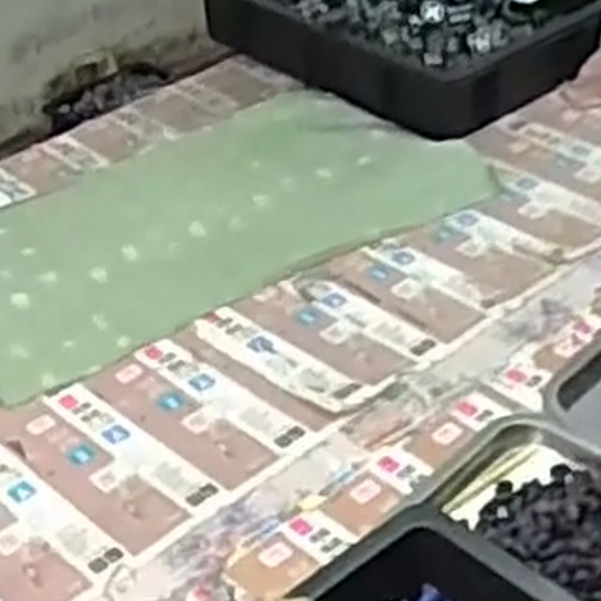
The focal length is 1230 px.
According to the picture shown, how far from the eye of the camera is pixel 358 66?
1466 mm

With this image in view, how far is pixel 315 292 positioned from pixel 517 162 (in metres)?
0.332

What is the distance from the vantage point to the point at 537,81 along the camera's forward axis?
151.9 centimetres

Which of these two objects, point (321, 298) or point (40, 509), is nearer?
point (40, 509)

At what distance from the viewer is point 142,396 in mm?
1082

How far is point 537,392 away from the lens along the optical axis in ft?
3.477

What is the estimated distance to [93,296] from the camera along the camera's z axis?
1223 millimetres

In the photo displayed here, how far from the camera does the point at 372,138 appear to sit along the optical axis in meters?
1.439

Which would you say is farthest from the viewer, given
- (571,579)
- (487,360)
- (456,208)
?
(456,208)

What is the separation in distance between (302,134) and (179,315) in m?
0.353

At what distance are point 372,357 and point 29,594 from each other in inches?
15.57

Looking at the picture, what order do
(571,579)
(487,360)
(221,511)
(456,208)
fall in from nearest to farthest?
(571,579) < (221,511) < (487,360) < (456,208)

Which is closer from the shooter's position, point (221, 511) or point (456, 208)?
point (221, 511)

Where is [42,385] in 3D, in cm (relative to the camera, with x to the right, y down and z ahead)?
(-23.3, 7.6, 109.8)

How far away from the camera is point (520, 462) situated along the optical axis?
99.1 cm

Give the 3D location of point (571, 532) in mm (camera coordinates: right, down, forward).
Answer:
(199, 170, 910)

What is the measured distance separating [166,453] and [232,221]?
1.287 feet

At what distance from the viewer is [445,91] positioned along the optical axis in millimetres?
1428

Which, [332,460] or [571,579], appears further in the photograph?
[332,460]

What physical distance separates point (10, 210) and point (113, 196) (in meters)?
0.116

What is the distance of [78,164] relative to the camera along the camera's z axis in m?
1.426

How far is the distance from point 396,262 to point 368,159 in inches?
7.88

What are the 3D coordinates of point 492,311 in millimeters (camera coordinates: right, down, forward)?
(180, 11, 1177)
